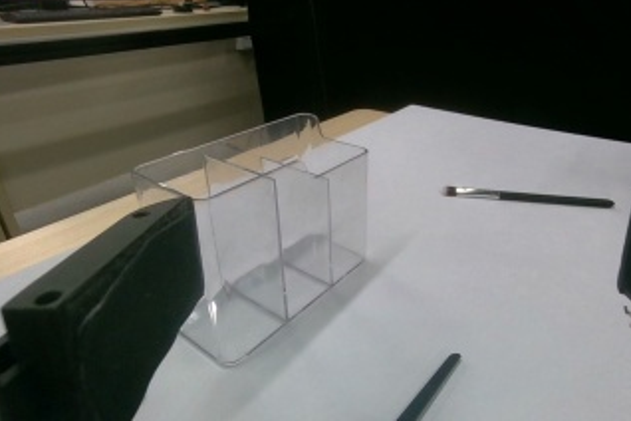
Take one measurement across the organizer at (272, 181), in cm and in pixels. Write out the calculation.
Physical size ≈ 11.7 cm
Edges: (238, 133), (297, 314)
Apparent size = √((297 - 238)² + (314 - 133)²) = 190 px
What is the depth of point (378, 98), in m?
1.413
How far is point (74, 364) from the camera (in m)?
0.055
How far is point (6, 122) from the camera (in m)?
1.168
